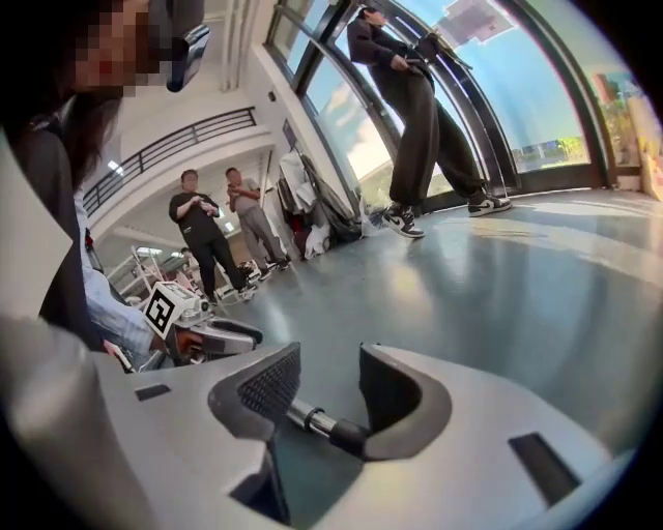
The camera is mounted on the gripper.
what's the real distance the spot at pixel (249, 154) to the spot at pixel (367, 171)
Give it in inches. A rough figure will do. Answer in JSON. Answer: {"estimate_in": 89}
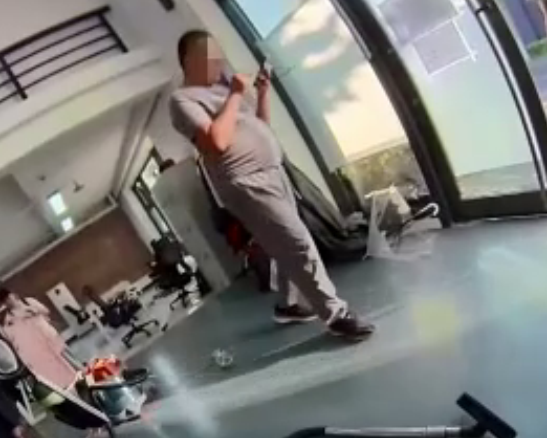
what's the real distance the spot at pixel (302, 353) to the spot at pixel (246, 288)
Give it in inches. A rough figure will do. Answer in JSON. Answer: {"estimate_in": 57}
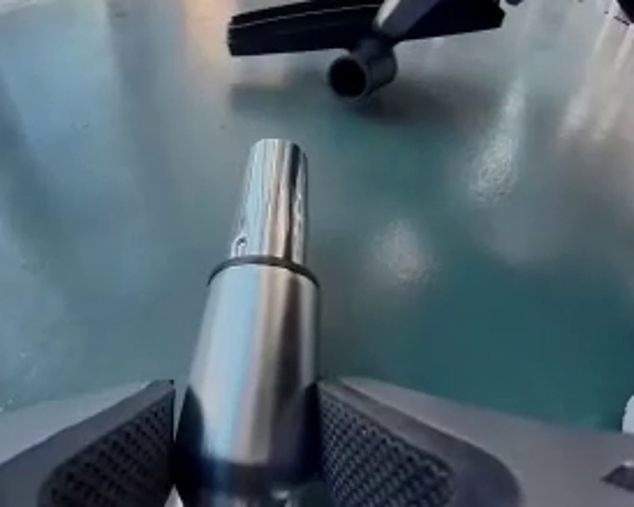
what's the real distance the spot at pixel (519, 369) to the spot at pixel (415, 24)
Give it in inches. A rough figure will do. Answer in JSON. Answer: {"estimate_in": 11}
